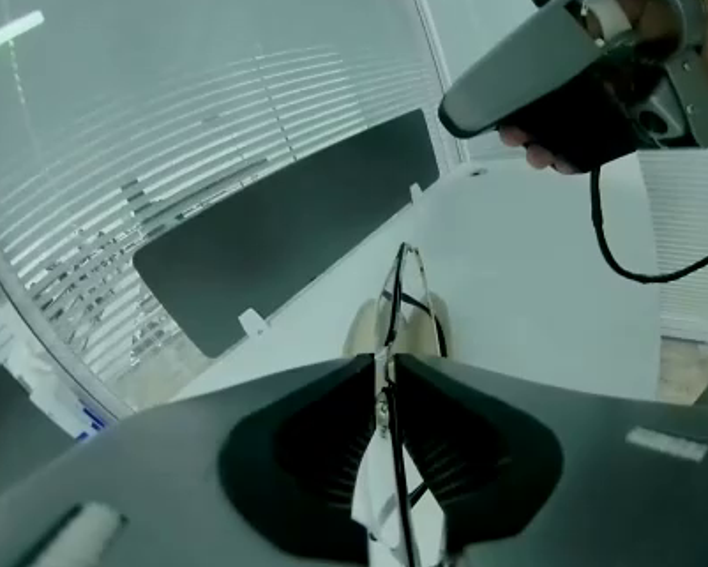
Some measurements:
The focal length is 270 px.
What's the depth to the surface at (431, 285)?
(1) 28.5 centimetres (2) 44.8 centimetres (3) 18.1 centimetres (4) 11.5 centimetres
2

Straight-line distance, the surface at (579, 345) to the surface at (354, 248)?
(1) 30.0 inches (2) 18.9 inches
2

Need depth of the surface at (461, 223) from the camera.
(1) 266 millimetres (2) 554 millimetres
2

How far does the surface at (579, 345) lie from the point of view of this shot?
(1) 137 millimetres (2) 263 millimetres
2

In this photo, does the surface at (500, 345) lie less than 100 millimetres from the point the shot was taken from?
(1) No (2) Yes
1

